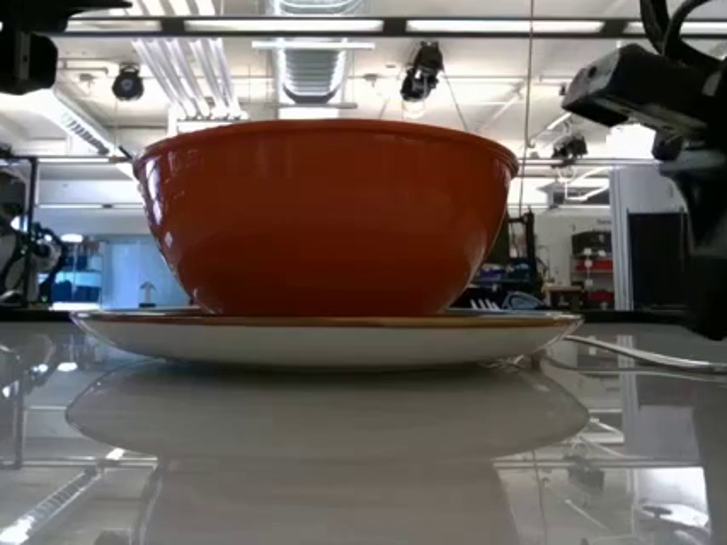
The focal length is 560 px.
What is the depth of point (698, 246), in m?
0.248
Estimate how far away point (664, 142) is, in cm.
29.9
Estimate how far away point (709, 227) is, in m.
0.247
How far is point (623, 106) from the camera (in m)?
0.243
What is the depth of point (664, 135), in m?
0.298
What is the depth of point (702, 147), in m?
0.239
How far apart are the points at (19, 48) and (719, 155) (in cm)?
42.2
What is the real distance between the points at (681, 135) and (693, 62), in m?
0.096
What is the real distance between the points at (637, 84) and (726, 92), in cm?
8.2
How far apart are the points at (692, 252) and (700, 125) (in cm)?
5.8
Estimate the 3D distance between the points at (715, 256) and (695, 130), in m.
0.054
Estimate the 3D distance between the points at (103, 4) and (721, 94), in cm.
35.2
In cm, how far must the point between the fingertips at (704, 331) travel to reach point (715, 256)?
3.5
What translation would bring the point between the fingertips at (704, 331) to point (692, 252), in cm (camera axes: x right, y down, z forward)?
-0.1, -3.5, 0.6
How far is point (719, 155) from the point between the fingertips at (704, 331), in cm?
7.9
